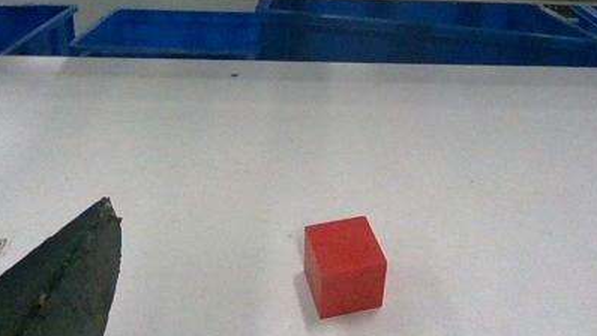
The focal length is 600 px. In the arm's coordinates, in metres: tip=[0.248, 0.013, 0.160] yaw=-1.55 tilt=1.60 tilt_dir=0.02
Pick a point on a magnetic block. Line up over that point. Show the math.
Magnetic block: pixel (347, 267)
Where the gripper would land: below the picture
Offset right in the picture ≈ 0.006 m
Offset up in the picture ≈ 0.144 m
Picture right, in the arm's axes = (cos(yaw), sin(yaw)) = (cos(-1.55), sin(-1.55)) = (0.021, -1.000)
Picture up, in the arm's axes = (-sin(yaw), cos(yaw)) = (1.000, 0.021)
Move = offset right × picture right + offset up × picture up = 0.006 × (0.021, -1.000) + 0.144 × (1.000, 0.021) = (0.144, -0.003) m
Target = tip + move = (0.248, 0.013) + (0.144, -0.003) = (0.392, 0.010) m
Distance to move = √(0.144² + (-0.003)²) = 0.144 m
Lined up to begin with (within 0.02 m)? 0.144 ≥ 0.02, so no
